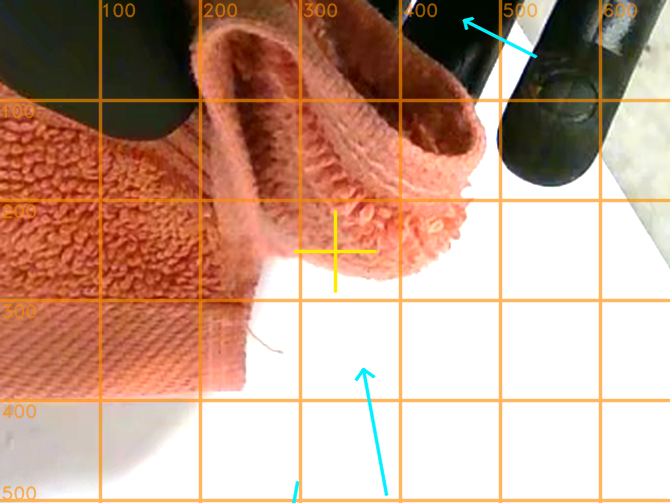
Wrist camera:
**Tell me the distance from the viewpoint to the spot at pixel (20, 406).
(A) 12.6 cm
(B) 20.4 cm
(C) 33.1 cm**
(B) 20.4 cm

